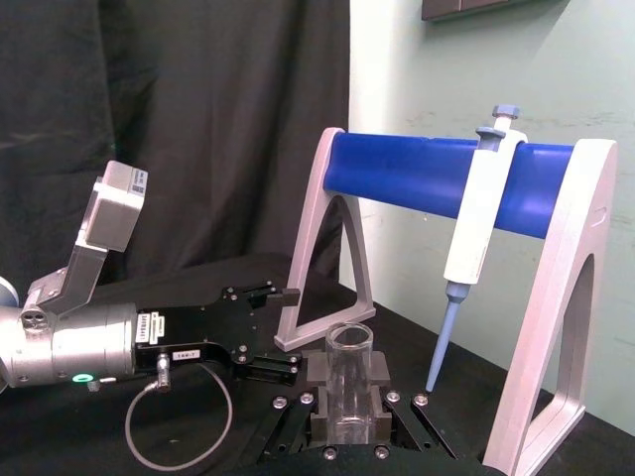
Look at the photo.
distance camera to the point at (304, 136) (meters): 0.84
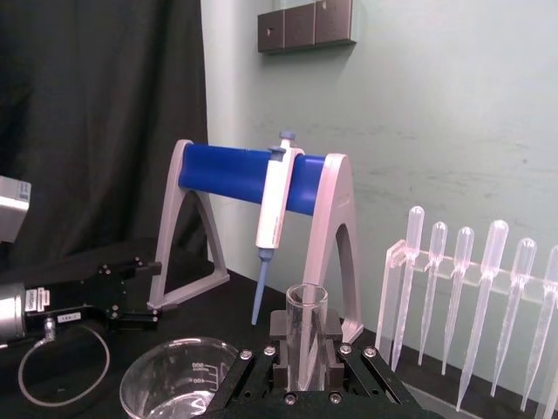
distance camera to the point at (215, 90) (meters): 0.96
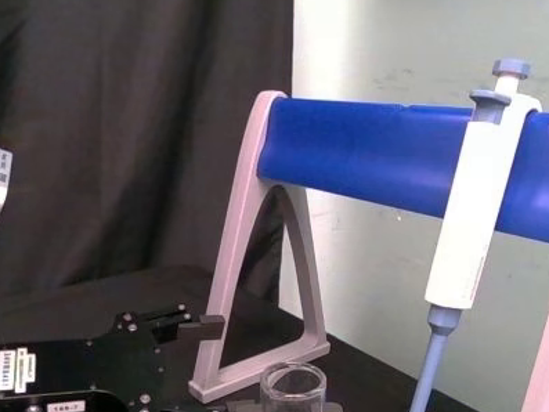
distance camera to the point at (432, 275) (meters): 0.31
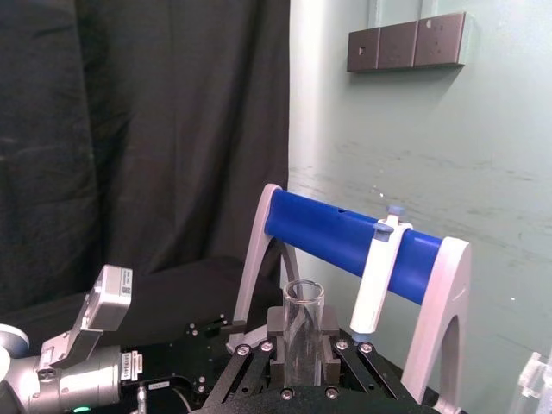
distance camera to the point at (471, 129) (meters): 0.65
